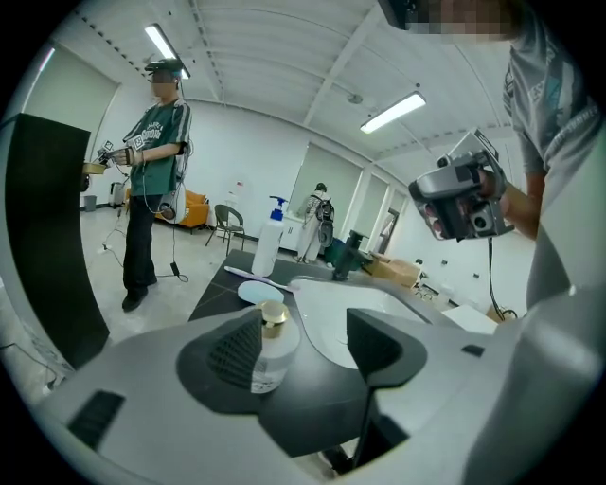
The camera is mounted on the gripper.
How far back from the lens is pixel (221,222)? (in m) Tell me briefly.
Close to 1.76 meters.
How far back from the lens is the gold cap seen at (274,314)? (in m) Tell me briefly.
Close to 0.11 meters.
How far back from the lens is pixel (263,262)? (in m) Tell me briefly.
Close to 0.33 meters.
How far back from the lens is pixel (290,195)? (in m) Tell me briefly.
Close to 2.85 meters.
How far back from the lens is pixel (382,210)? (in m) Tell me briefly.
Close to 3.52 meters.
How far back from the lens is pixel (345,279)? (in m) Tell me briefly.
Close to 0.51 meters.
